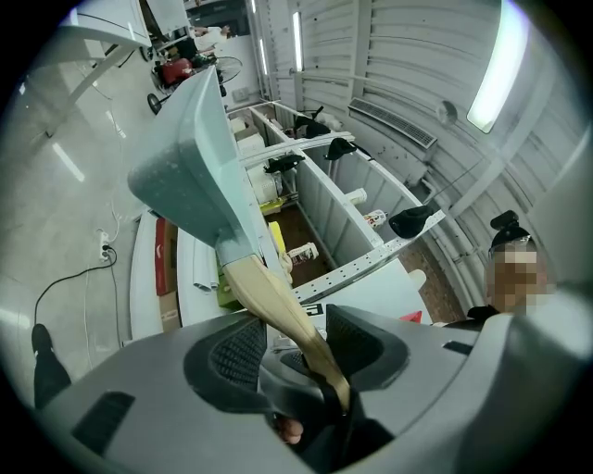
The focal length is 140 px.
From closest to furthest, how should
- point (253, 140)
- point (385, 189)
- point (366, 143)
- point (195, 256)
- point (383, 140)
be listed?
point (195, 256), point (385, 189), point (253, 140), point (383, 140), point (366, 143)

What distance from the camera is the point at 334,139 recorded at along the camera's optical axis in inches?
32.33

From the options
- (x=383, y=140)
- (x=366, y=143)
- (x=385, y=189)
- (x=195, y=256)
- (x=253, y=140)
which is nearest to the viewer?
(x=195, y=256)

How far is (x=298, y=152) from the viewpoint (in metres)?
0.925

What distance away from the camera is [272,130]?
1180 mm

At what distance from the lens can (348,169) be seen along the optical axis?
1.137 meters

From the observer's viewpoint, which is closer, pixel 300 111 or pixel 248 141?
pixel 248 141

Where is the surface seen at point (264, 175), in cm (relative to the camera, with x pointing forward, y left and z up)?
(87.7, 21.8, 42.6)

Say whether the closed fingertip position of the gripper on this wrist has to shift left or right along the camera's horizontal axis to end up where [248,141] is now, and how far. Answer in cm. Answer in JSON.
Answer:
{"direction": "left", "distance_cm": 42.0}

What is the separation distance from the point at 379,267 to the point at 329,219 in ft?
1.604

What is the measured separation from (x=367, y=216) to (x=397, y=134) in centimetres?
128.6

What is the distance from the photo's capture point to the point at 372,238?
55.0 cm

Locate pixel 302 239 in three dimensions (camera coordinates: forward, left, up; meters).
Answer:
(1.341, -0.053, -0.006)

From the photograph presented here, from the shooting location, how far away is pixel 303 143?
981 millimetres

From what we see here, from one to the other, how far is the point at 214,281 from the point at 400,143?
2.038 metres

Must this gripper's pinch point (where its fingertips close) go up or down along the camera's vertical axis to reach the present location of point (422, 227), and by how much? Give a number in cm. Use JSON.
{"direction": "up", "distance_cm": 10.7}

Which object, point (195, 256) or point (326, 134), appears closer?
point (195, 256)

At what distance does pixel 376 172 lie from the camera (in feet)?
2.811

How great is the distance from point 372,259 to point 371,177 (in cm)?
73.6

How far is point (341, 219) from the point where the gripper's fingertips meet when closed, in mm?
733

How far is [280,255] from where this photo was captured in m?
0.625

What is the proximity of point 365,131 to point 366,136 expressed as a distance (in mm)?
65

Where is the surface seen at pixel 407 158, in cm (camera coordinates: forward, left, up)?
(112.1, -115.3, 84.0)

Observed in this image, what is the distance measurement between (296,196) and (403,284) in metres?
1.249

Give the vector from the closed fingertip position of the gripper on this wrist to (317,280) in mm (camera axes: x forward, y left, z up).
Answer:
(383, -66, -97)

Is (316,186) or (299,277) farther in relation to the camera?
(299,277)

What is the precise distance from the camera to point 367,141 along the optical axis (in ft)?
4.917
